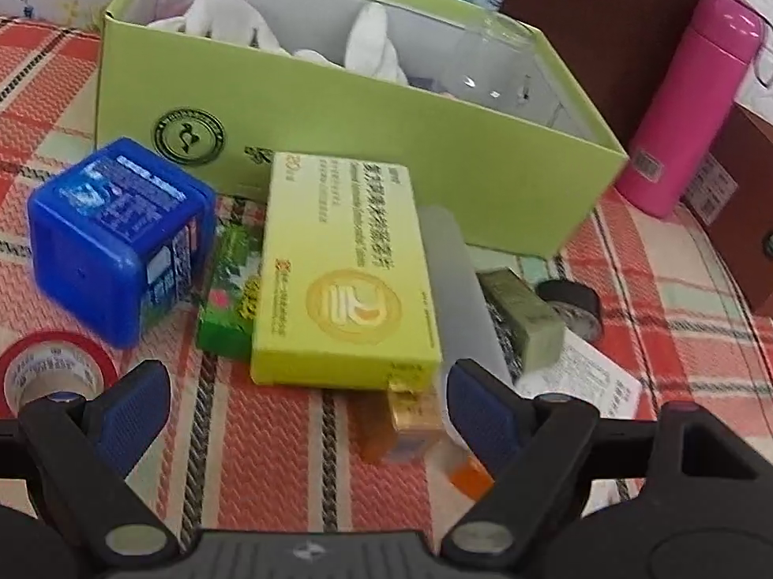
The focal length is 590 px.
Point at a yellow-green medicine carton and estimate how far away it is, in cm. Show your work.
Pixel: (344, 277)
Endpoints: (261, 266), (429, 280)
Size in pixels = sqrt((429 - 261)^2 + (280 - 266)^2) = 169 px
Actual size ≈ 6.6 cm
Depth = focal length * actual size / size in pixels = 590 * 6.6 / 169 = 23.0 cm
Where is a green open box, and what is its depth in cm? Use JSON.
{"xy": [356, 135], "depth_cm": 27.6}
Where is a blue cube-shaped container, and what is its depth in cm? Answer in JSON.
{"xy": [119, 237], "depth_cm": 19.3}
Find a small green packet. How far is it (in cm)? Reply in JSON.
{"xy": [230, 293], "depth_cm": 23.4}
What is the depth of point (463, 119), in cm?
26.9
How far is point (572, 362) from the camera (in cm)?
26.7
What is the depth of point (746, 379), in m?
0.324
